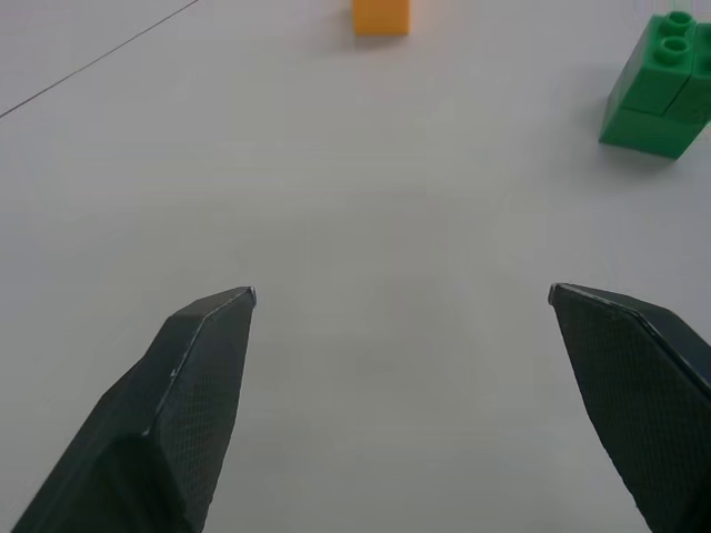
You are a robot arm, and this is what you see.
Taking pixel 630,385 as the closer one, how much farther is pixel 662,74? 8 cm
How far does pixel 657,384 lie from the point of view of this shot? 7 cm
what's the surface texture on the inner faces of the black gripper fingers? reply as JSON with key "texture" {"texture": "fine grid of small bumps"}
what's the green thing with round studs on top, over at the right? It's a stack of green toy building bricks.
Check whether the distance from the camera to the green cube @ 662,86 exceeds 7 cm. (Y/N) Y
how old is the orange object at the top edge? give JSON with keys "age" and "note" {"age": null, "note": "can't tell its age from the photo"}
